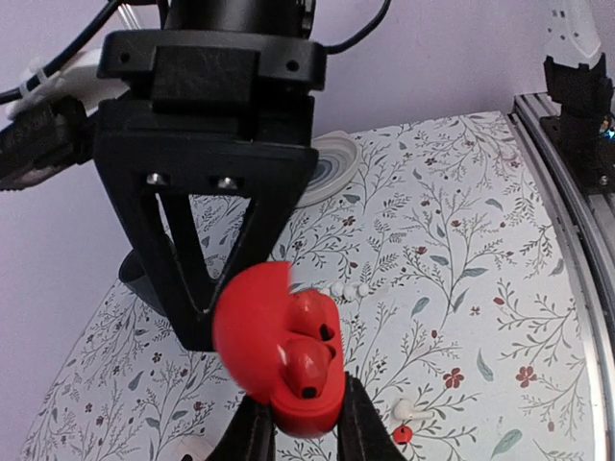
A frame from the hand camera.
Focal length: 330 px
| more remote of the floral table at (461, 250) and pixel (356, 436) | floral table at (461, 250) |
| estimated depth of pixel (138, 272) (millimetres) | 426 |
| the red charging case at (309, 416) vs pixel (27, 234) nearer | red charging case at (309, 416) |
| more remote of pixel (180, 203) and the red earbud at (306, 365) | pixel (180, 203) |
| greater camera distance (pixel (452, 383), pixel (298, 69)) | pixel (452, 383) |
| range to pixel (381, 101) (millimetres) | 612 |
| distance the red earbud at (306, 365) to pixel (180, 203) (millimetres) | 101 |
